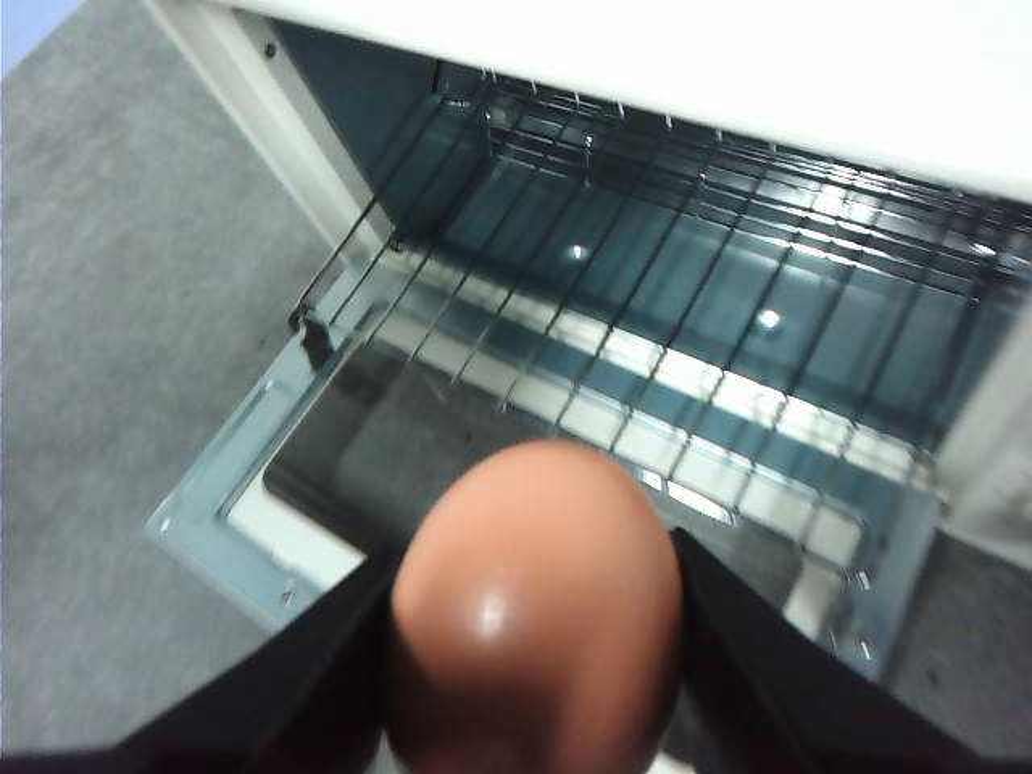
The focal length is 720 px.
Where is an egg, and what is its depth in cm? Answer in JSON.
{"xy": [536, 595], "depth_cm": 8.8}
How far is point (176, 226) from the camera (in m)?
0.482
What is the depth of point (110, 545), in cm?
38.0
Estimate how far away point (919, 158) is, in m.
0.139
